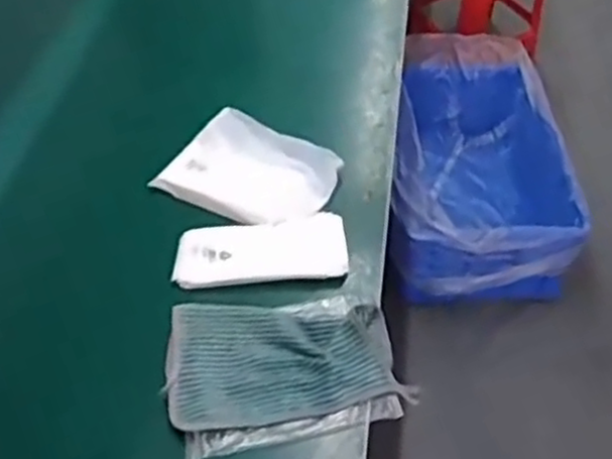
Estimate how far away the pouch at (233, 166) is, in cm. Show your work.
Opposite edges: (187, 144), (326, 205)
Physical span: about 19.1 cm
Apparent span = sqrt((326 - 187)^2 + (205 - 144)^2) = 152 px
Focal length: about 750 px
Distance from the camera = focal length * physical span / apparent span = 750 * 19.1 / 152 = 94.2 cm
